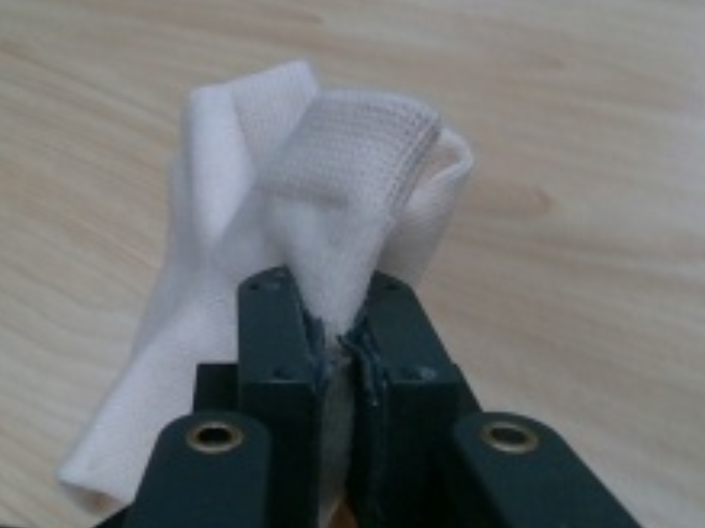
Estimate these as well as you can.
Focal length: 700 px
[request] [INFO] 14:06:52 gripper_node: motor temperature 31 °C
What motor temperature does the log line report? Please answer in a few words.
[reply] 31 °C
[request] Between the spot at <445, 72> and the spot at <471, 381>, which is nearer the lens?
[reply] The spot at <471, 381> is closer to the camera.
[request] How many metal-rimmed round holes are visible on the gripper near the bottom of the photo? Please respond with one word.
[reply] Two
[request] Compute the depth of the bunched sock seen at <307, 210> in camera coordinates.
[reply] Roughly 104 mm.
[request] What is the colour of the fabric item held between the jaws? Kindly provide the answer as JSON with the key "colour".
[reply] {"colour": "white"}
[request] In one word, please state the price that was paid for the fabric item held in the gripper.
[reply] Unknown
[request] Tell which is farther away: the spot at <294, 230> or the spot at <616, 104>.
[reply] The spot at <616, 104>, it's more distant.
